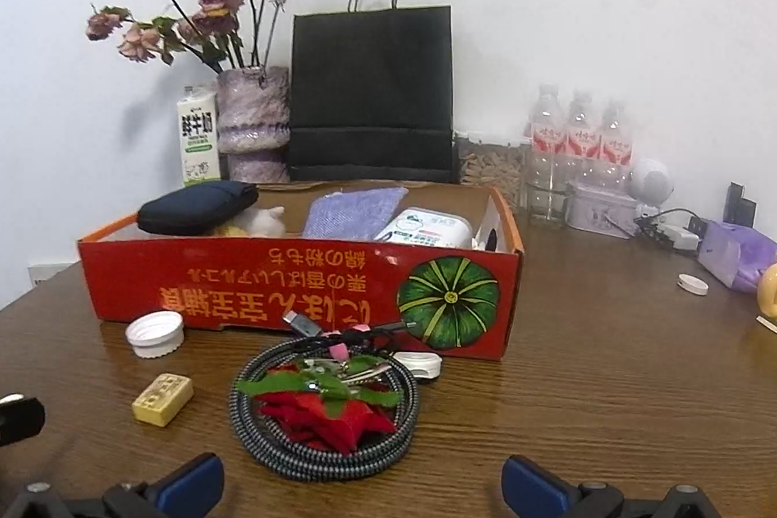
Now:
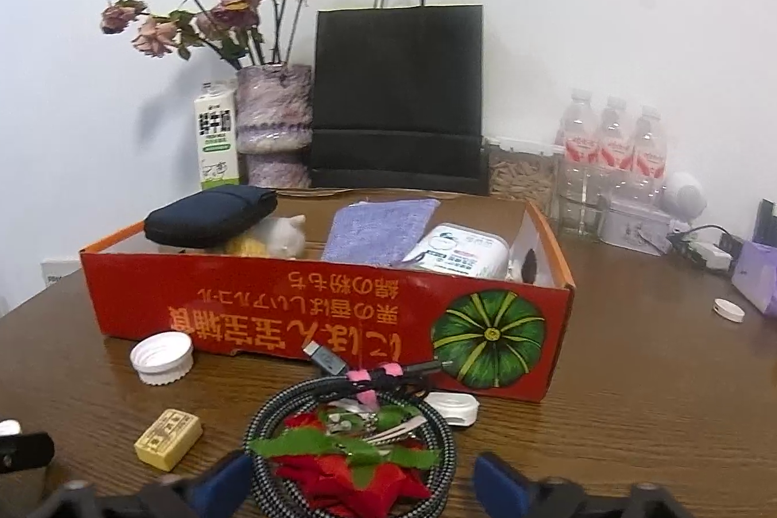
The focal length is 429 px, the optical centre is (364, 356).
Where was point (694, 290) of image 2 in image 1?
[661, 269]
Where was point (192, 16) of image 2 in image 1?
[174, 23]
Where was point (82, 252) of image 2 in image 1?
[80, 242]
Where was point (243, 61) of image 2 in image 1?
[224, 64]
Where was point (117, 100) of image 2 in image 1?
[101, 104]
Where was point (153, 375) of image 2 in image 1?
[147, 348]
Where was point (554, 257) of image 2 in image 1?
[508, 229]
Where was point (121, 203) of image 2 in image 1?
[106, 205]
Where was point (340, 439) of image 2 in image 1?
[314, 380]
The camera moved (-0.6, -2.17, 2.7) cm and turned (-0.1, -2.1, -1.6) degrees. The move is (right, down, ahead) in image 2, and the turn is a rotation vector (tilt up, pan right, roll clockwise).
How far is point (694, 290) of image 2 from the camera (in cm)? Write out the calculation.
In image 1: (661, 269)
Lens distortion: too large to triangulate
Estimated depth ≈ 41.1 cm
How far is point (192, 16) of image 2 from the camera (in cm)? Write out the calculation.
In image 1: (174, 23)
Lens distortion: too large to triangulate
Estimated depth ≈ 51.4 cm
